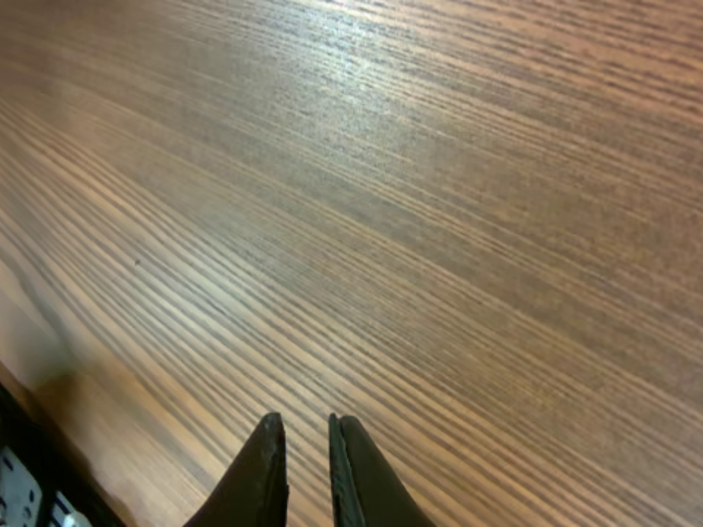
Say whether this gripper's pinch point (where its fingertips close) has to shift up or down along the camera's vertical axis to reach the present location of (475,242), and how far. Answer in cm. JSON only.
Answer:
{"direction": "up", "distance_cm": 4.3}

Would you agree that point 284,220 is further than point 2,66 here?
No

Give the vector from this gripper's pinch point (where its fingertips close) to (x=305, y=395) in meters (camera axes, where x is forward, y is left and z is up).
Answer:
(0.140, 0.016, -0.031)

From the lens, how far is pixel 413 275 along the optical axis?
0.20 meters

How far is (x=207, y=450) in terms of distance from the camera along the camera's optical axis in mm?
273

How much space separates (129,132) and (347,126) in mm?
148

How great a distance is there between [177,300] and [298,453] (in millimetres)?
109

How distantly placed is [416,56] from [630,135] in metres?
0.08

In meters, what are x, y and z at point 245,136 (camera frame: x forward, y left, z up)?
(0.235, 0.053, 0.063)

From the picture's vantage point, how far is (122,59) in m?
0.27

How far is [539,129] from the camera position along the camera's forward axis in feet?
0.57

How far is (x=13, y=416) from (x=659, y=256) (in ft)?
1.46

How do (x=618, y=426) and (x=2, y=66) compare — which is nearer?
(x=618, y=426)

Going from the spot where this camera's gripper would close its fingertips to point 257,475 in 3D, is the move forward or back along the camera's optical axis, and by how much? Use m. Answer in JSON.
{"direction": "back", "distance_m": 0.028}

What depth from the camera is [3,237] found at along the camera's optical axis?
35.7 cm

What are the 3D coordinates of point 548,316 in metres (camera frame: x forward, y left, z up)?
(0.179, -0.072, -0.020)

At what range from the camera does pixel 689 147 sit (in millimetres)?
155

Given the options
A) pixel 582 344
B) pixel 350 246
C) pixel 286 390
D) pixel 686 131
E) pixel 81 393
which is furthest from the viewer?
pixel 81 393

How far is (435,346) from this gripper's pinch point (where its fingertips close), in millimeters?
114

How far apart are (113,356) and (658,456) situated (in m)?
0.30

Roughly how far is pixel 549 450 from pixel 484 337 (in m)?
0.05

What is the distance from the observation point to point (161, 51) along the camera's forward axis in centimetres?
25.6

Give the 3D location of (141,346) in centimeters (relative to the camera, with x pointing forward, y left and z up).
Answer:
(29.0, 13.2, -5.2)

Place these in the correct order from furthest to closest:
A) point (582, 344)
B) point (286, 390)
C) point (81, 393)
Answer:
point (81, 393), point (286, 390), point (582, 344)

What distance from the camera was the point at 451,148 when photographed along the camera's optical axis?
189 mm

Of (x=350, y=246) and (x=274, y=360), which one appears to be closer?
(x=350, y=246)

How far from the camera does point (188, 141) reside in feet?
0.83
